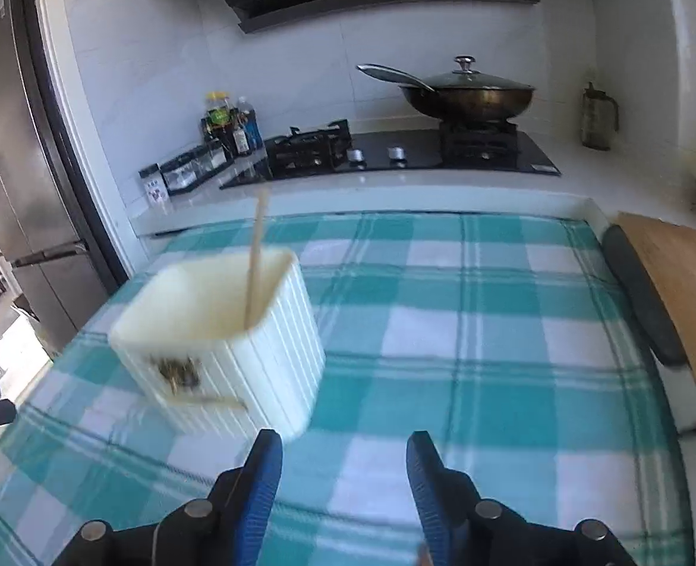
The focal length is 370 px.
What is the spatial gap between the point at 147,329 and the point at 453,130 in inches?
28.61

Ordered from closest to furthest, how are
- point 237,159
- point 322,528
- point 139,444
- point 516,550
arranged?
point 516,550 < point 322,528 < point 139,444 < point 237,159

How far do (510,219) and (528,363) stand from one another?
31.6 centimetres

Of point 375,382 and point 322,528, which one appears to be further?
point 375,382

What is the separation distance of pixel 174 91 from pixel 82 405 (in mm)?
958

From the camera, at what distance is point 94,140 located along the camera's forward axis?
68.3 cm

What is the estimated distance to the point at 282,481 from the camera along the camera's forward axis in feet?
0.86

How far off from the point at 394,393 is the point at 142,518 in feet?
0.87

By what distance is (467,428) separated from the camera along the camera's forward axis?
276 millimetres

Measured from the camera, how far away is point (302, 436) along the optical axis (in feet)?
0.98

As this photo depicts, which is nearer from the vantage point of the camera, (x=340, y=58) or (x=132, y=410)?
(x=132, y=410)

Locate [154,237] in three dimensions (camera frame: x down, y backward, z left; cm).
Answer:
(-13.4, -85.0, 49.6)

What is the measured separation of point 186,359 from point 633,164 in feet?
3.21

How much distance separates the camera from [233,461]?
28.2cm

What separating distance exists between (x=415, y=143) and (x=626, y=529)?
2.881 ft

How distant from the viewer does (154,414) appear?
0.34m

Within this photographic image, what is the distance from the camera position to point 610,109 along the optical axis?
0.70m

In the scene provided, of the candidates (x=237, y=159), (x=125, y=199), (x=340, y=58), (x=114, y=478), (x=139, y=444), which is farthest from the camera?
(x=237, y=159)

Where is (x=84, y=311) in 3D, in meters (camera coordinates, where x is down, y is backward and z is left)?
(0.063, -1.060, 0.938)

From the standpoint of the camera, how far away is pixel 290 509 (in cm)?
24.0

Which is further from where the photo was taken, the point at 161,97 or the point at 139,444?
the point at 161,97

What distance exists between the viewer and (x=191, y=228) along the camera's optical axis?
2.586 ft

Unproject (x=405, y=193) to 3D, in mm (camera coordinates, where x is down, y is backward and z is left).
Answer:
(-157, -620, -98)
